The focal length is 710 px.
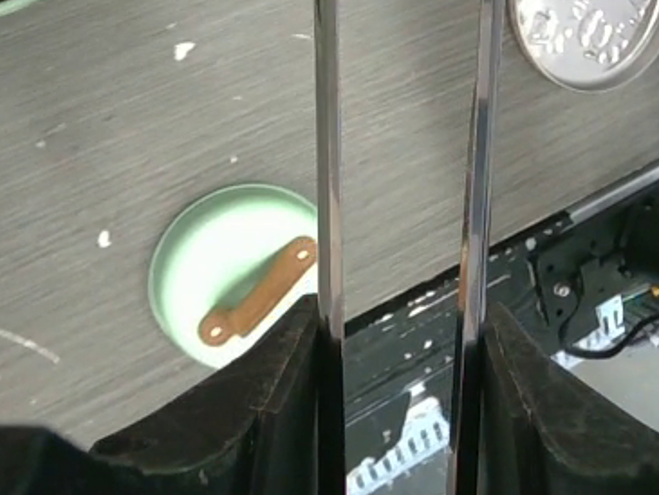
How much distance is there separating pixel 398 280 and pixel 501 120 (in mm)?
124

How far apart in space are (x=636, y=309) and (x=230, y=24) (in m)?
0.390

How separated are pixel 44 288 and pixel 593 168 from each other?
1.188ft

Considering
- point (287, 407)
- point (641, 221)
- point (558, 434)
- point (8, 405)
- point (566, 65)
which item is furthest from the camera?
point (641, 221)

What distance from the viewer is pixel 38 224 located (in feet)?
1.217

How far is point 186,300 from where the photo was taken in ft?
1.272

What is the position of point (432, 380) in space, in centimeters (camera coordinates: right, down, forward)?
(7.3, 9.4, 49.8)

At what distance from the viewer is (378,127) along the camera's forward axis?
0.420m

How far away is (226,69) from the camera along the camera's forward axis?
37.7cm

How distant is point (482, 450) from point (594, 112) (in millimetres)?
411

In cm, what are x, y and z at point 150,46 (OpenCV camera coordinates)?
(-8.8, -10.0, 36.0)

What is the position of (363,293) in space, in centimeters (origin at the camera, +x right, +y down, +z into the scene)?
(2.3, 2.9, 45.6)

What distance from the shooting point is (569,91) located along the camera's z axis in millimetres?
462

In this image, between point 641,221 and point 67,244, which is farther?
point 641,221

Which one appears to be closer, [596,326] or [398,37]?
[398,37]

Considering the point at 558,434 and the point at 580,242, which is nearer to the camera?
the point at 558,434

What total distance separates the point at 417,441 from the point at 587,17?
12.47 inches

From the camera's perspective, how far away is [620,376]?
57.4cm

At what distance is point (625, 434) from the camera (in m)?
0.076

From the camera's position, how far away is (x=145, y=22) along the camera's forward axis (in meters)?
0.356

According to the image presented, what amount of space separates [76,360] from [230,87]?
17.0 cm

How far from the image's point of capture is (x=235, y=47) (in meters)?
0.375

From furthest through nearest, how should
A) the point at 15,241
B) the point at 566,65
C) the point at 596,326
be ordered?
the point at 596,326 → the point at 566,65 → the point at 15,241
